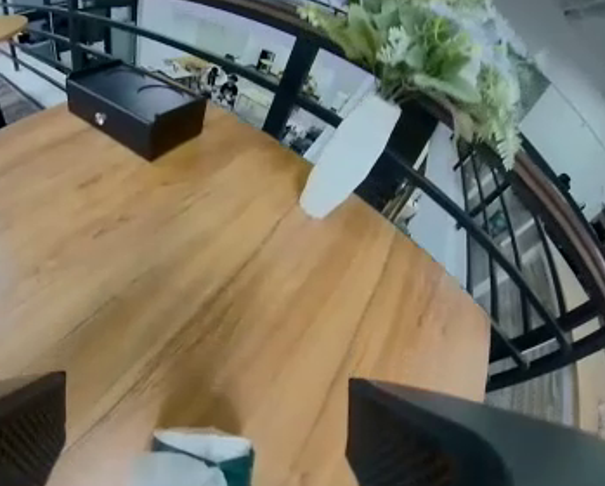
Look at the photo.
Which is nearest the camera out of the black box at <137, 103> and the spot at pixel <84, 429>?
the spot at pixel <84, 429>
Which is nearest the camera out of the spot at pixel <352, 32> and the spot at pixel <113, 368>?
the spot at pixel <113, 368>
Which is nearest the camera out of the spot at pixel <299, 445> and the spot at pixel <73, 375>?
the spot at pixel <73, 375>
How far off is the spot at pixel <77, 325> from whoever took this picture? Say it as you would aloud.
one hundred ninety-eight millimetres
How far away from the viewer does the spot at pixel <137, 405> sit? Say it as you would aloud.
one hundred ninety-three millimetres
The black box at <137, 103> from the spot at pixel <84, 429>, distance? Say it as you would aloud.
four hundred sixty-four millimetres
